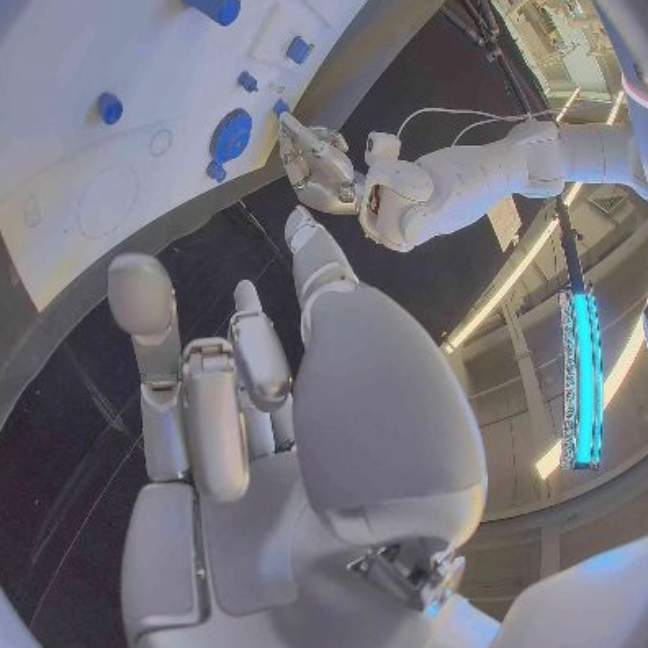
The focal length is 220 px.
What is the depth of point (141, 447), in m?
0.486
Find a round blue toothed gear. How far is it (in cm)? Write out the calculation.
Location: (231, 135)
Endpoints: (218, 162), (244, 110)
Size in pixels = √((244 - 218)² + (162 - 110)²) = 58 px
Physical size ≈ 6.0 cm
Depth = focal length · physical size / size in pixels = 220 · 6.0 / 58 = 22.8 cm
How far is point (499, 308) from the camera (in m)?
2.206
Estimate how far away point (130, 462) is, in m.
0.468
